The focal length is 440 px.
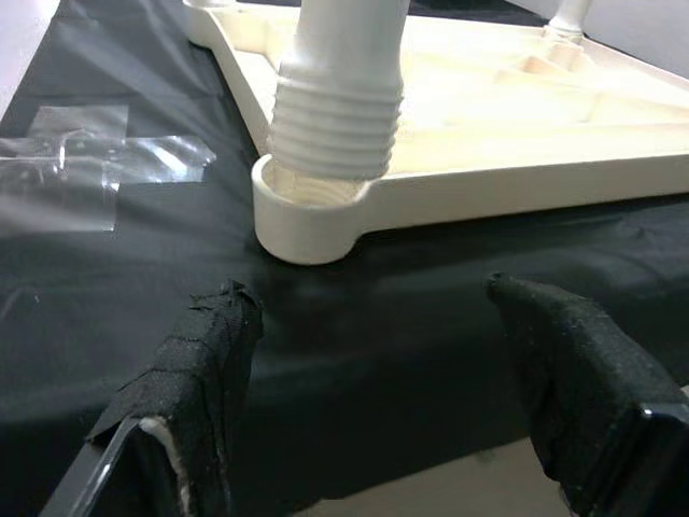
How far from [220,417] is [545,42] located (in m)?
0.580

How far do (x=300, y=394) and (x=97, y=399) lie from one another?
68 mm

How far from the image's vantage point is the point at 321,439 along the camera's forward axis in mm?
178

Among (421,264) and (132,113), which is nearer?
(421,264)

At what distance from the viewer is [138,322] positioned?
0.547ft

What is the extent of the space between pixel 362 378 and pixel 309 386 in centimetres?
2.1

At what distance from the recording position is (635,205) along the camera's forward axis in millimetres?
303

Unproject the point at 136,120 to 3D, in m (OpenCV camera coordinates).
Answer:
(-0.134, -0.089, 0.280)

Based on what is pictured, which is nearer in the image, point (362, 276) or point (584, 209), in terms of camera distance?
point (362, 276)

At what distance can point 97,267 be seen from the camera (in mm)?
184

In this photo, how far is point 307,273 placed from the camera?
0.203 meters

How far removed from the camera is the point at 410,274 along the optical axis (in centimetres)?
21.3

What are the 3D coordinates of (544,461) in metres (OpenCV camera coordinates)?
(0.035, 0.036, 0.078)

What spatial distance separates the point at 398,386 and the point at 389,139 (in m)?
0.099

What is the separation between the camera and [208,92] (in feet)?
1.077

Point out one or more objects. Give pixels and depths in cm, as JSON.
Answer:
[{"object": "corner socket", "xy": [307, 209], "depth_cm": 19.0}]

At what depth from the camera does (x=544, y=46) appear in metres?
0.507

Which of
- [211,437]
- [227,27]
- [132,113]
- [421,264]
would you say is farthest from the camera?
[227,27]
